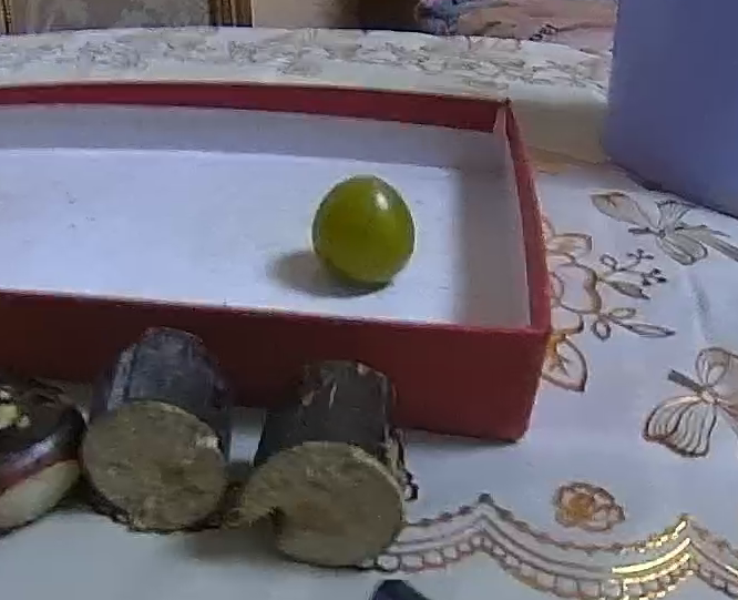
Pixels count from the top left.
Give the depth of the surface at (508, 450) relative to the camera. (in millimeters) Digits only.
213
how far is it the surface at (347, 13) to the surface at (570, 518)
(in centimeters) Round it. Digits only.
117
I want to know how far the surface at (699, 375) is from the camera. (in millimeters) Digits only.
248
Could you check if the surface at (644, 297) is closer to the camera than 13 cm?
nope
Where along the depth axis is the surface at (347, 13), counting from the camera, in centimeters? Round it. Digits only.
125
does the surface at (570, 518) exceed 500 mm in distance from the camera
nope
